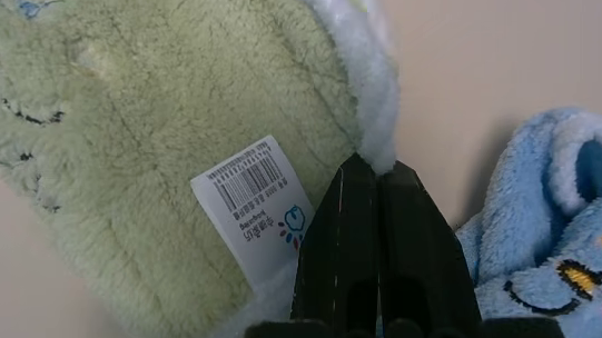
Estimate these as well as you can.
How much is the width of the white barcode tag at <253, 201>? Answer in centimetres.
2.6 centimetres
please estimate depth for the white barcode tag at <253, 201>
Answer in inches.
4.9 inches
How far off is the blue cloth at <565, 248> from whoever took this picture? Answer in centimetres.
12.2 centimetres
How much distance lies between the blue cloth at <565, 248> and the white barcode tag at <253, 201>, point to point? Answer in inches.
3.5 inches
